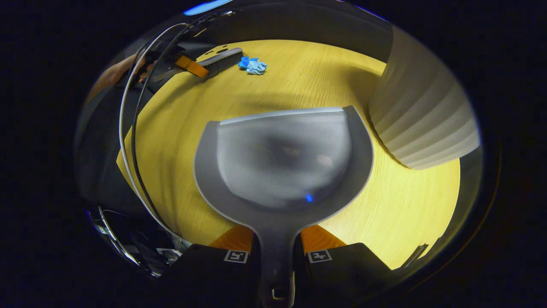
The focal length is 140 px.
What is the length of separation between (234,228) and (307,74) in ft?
0.952

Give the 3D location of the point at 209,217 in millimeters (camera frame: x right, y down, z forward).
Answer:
(-84, 88, 148)

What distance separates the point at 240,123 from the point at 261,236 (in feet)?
0.474

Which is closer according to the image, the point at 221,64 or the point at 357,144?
the point at 357,144

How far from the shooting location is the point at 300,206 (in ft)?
0.443

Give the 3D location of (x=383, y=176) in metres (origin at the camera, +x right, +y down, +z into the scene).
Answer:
(0.142, 0.027, 0.134)

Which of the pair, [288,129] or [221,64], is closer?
[288,129]

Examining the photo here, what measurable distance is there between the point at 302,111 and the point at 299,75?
127mm

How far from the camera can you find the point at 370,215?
0.122 m

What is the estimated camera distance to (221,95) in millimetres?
215

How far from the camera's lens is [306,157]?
151 millimetres

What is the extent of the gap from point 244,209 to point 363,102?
249 mm

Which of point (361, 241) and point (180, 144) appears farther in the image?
point (180, 144)

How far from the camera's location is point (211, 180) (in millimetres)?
140

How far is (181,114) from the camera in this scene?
0.215 metres

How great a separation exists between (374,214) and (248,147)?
0.184 metres

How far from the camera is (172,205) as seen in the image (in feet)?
0.520

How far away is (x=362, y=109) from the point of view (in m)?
0.172

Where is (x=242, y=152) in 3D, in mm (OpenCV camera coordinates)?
(-39, -7, 162)

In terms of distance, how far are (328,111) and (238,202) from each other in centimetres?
15.8

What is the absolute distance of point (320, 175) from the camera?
14.3 cm
